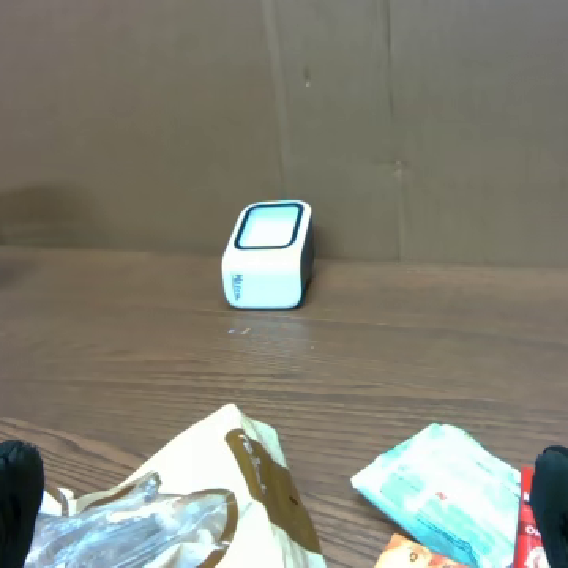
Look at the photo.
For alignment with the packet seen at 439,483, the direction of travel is right.
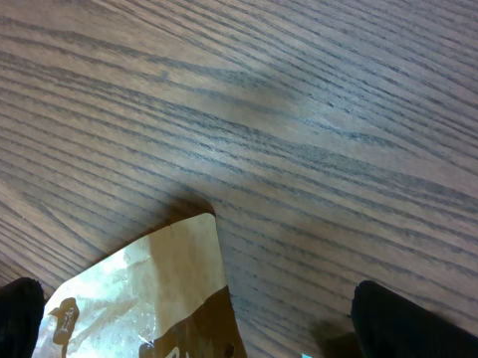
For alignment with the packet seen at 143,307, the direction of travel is left.
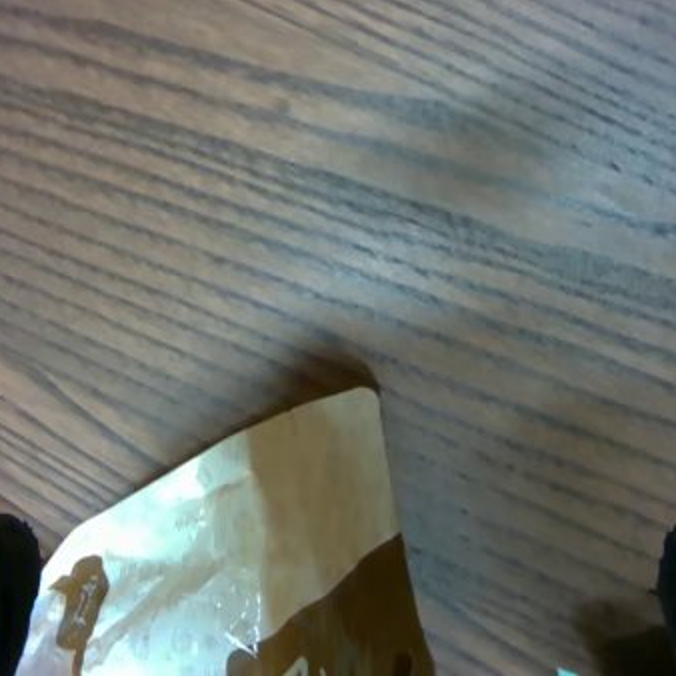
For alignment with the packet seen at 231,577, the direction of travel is left.
